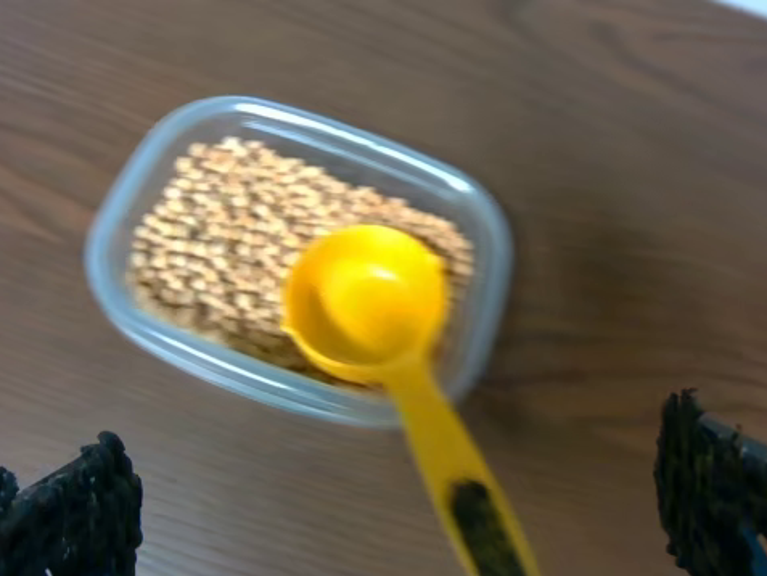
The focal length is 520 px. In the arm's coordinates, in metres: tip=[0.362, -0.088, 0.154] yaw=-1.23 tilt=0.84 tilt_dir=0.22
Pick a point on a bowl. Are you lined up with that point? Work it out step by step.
Bowl: at (362, 158)
Going straight down, the gripper lands at: (331, 496)
Error right in the image: about 0.004 m
Error up in the image: about 0.142 m
Image right, in the arm's axes = (cos(yaw), sin(yaw)) = (cos(-1.23), sin(-1.23)) = (0.334, -0.942)
Image up, in the arm's axes = (-sin(yaw), cos(yaw)) = (0.942, 0.334)
Move = error right * image right + error up * image up = 0.004 * (0.334, -0.942) + 0.142 * (0.942, 0.334) = (0.135, 0.044) m
Target = tip + move = (0.362, -0.088) + (0.135, 0.044) = (0.497, -0.044) m
Distance to move = sqrt(0.135^2 + 0.044^2) = 0.142 m
Lined up (within 0.02 m)? 0.142 >= 0.02, so no
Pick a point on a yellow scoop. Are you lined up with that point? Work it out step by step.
Yellow scoop: at (367, 287)
Going straight down, the gripper lands at: (331, 496)
Error right in the image: about 0.010 m
Error up in the image: about 0.087 m
Image right, in the arm's axes = (cos(yaw), sin(yaw)) = (cos(-1.23), sin(-1.23)) = (0.334, -0.942)
Image up, in the arm's axes = (-sin(yaw), cos(yaw)) = (0.942, 0.334)
Move = error right * image right + error up * image up = 0.010 * (0.334, -0.942) + 0.087 * (0.942, 0.334) = (0.085, 0.020) m
Target = tip + move = (0.362, -0.088) + (0.085, 0.020) = (0.447, -0.068) m
Distance to move = sqrt(0.085^2 + 0.020^2) = 0.087 m
Lined up (within 0.02 m)? 0.087 >= 0.02, so no
